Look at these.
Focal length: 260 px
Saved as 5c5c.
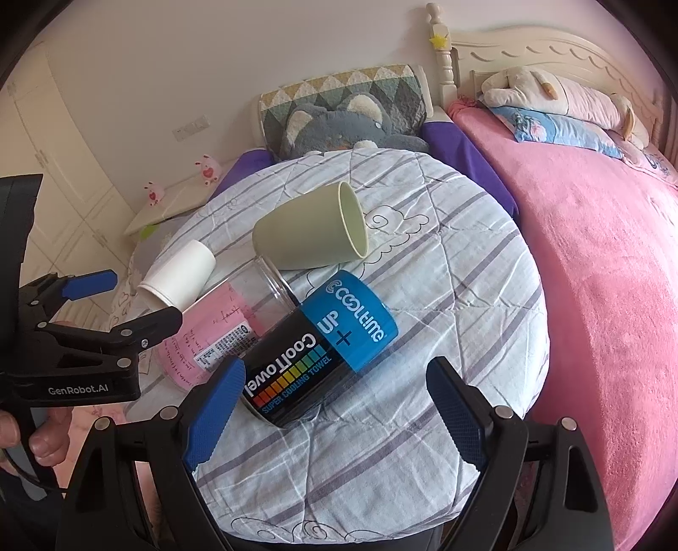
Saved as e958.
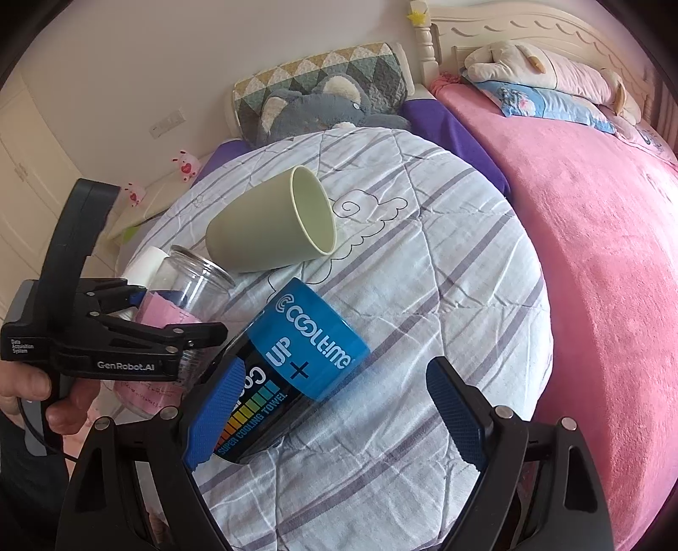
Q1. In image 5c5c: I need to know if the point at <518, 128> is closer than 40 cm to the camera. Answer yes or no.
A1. No

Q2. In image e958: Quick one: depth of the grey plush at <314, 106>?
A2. Somewhere near 71.0 cm.

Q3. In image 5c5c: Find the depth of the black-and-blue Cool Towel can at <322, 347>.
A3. About 15.7 cm from the camera.

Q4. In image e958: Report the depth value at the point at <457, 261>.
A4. It's 18.9 cm away.

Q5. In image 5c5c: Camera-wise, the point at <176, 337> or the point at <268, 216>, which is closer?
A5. The point at <176, 337>.

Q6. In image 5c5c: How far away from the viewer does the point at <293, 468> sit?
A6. About 16.0 cm.

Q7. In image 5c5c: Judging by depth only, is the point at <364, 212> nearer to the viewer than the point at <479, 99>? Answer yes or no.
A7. Yes

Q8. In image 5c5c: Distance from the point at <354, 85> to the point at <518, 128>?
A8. Around 63.0 cm, point to point.

